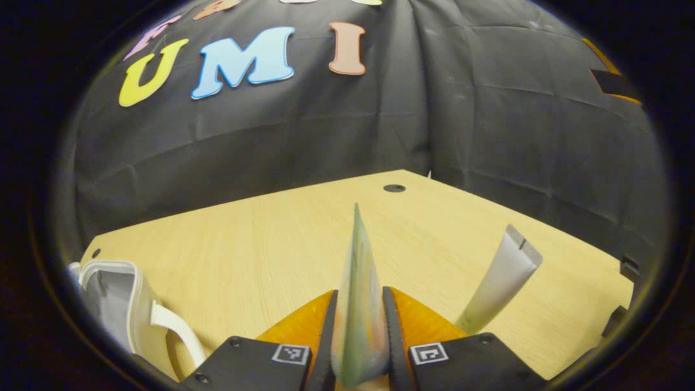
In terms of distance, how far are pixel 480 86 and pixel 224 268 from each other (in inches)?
37.04

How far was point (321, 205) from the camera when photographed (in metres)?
0.46

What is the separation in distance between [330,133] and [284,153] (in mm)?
194

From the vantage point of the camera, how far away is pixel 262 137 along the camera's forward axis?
2.173ft

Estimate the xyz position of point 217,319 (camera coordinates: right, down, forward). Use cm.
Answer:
(-16.7, 17.0, 16.7)

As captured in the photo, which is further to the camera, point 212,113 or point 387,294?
point 212,113

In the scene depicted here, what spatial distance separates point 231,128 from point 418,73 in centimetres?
76.5

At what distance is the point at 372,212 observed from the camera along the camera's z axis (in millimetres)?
405

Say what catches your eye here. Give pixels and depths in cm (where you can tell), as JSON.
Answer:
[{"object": "silvery tube", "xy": [502, 280]}, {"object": "table", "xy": [259, 251], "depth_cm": 30.6}]

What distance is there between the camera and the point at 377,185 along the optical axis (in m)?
0.57

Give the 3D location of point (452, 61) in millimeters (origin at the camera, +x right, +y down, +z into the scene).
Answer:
(384, -588, 534)

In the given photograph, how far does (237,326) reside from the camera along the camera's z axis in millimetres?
162

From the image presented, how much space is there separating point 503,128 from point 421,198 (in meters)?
0.52

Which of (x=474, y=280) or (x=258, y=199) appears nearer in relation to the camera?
(x=474, y=280)

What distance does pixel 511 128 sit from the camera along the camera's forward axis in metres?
0.55

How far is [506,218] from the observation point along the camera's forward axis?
0.32m

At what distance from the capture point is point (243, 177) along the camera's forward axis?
0.67 m

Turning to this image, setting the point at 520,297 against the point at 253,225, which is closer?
the point at 520,297
